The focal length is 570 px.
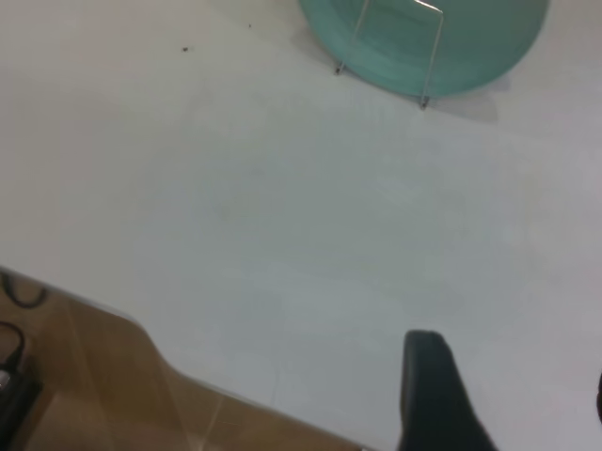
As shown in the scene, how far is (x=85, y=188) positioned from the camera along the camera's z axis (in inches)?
18.21

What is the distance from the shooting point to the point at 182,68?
0.519 meters

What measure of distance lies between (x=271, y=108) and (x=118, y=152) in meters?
0.136

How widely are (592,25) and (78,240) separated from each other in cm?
52.2

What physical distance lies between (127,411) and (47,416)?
18.0 cm

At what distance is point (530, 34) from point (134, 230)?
0.362 m

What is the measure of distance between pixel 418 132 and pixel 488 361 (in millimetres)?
203

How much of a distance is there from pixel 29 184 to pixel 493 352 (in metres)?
0.382

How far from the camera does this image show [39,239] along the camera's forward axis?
1.451ft

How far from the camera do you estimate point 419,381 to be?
3.99 inches

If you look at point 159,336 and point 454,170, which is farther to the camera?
point 454,170

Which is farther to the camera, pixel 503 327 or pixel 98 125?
pixel 98 125

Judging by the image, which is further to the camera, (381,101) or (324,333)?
(381,101)

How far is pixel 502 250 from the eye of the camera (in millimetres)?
462

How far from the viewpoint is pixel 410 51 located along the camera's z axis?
0.528m

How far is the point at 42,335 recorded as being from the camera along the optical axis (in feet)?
4.574

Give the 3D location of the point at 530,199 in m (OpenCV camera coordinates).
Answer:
(0.196, -0.026, 0.483)

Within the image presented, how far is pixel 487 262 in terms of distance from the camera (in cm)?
45.7

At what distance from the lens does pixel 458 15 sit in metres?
0.520

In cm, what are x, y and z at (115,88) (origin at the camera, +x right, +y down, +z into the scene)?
(-15.8, -12.4, 50.5)

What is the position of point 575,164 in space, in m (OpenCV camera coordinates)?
(0.242, -0.057, 0.501)
